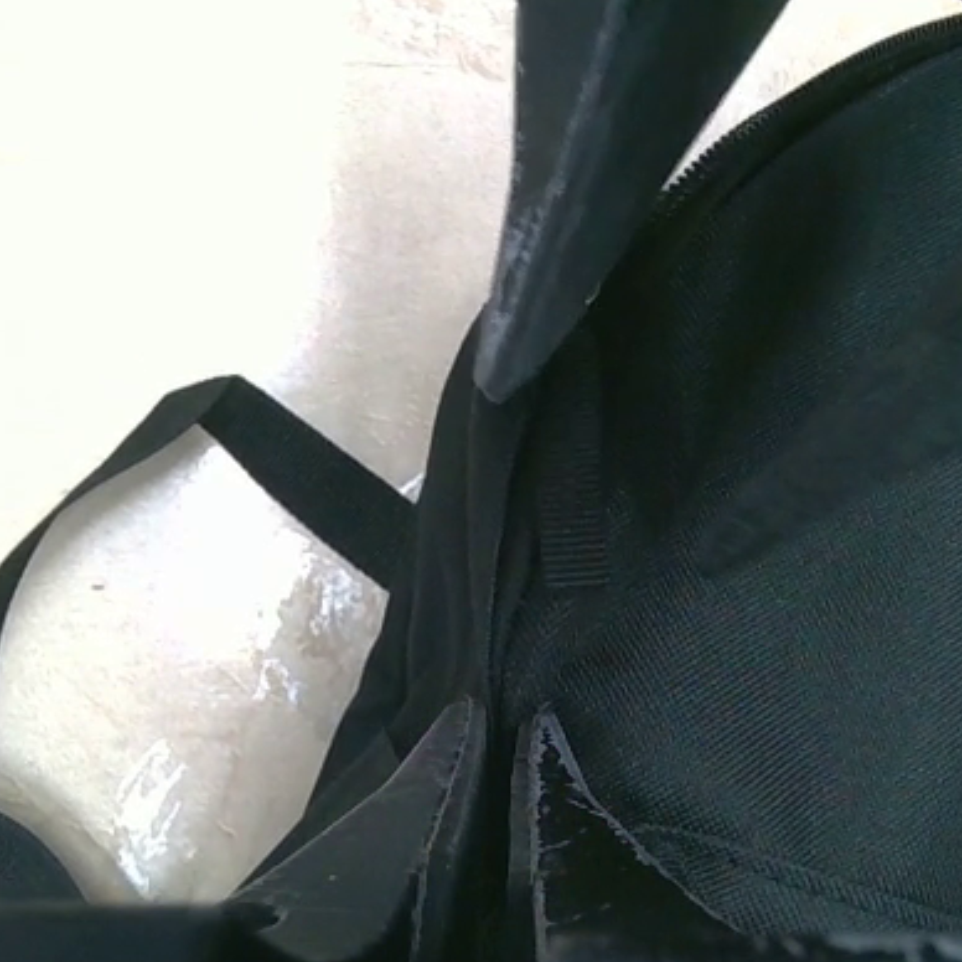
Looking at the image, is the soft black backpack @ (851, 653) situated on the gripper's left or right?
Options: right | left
right

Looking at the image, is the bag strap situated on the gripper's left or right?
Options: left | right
left

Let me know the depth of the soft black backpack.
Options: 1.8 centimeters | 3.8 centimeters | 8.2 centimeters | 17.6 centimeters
17.6 centimeters

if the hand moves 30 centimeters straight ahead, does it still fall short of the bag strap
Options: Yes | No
No

